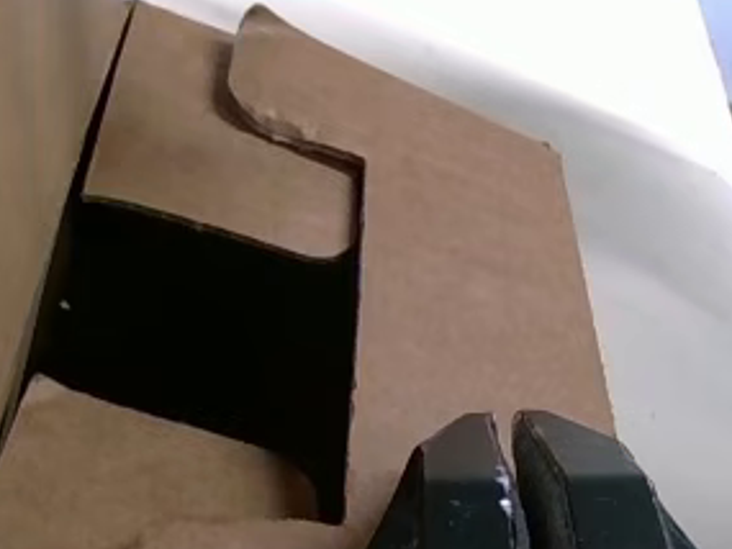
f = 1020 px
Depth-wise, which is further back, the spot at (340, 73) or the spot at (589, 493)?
the spot at (340, 73)
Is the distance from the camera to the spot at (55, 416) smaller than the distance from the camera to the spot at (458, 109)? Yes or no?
yes
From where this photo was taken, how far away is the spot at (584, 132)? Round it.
13 inches
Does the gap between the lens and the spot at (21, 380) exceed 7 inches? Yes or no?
no
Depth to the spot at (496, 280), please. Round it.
5 inches
